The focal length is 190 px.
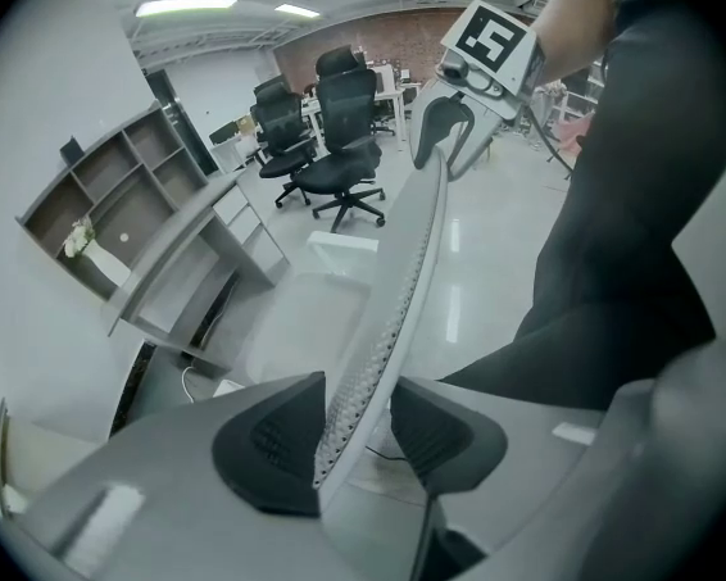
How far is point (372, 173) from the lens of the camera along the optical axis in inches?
46.11

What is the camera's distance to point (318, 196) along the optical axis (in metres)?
1.880

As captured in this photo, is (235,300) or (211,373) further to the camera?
(235,300)

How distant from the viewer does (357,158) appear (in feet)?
3.710

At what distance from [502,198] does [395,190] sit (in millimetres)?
995

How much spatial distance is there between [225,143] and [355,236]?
370.7 centimetres

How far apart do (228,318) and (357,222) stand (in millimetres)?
1240

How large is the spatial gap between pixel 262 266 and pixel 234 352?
0.599m

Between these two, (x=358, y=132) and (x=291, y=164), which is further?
(x=291, y=164)

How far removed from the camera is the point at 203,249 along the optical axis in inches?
41.08

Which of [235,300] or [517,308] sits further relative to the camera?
[235,300]

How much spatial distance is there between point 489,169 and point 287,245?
7.449 feet

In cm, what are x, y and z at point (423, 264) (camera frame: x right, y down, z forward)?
(4.0, -1.7, 12.3)

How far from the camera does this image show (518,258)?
3.573ft

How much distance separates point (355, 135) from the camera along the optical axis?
1.124 metres

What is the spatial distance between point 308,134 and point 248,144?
3.257 m

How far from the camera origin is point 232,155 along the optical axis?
3.146 m

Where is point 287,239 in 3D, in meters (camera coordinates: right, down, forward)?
(-0.657, -0.449, 1.587)

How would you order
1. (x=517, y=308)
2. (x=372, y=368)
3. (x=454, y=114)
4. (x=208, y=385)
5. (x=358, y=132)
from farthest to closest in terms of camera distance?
(x=358, y=132), (x=517, y=308), (x=208, y=385), (x=454, y=114), (x=372, y=368)

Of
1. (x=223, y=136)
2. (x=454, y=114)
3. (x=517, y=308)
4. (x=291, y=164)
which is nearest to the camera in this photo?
(x=454, y=114)

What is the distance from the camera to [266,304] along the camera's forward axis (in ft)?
4.064

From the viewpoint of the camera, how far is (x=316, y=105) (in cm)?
193.7

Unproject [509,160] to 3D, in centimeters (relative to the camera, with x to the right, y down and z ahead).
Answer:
(185.5, -160.0, 179.7)
